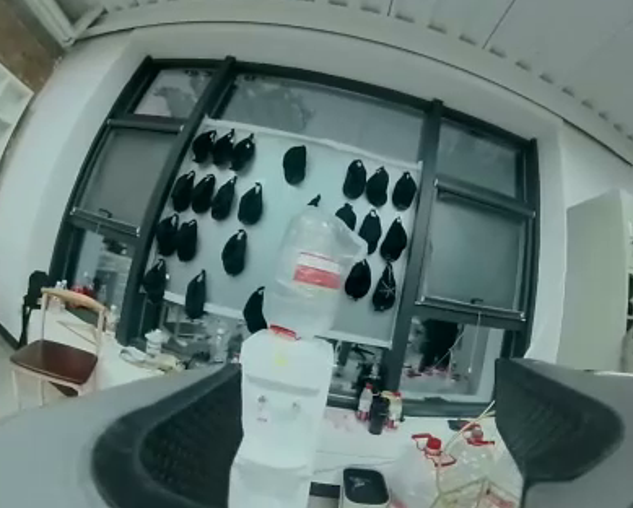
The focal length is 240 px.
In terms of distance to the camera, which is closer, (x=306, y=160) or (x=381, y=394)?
(x=381, y=394)

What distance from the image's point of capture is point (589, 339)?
0.771 meters

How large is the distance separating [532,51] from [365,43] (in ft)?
4.065

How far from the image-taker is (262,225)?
1561 mm

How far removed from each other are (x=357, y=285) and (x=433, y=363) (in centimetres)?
79.9

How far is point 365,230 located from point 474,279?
802 mm

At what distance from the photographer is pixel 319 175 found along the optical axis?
1.578 meters

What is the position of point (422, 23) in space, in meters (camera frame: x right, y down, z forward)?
(0.651, -1.636, 1.217)

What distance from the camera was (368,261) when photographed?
1481 mm

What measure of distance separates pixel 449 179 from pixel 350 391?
5.038 feet

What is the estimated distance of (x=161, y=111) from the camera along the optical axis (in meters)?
1.833

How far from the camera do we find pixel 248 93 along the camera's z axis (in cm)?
176.3

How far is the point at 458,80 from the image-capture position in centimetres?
128.9

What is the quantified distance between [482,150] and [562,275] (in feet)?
3.753

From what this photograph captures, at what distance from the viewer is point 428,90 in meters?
1.472

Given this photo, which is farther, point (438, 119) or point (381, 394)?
point (438, 119)

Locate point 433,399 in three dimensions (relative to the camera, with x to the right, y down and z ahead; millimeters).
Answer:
(766, 1031, 1430)

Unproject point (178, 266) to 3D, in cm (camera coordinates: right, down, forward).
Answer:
(-90.8, 8.2, 157.4)

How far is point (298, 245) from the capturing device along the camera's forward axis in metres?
0.850

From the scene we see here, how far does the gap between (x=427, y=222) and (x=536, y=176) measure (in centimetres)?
109.9
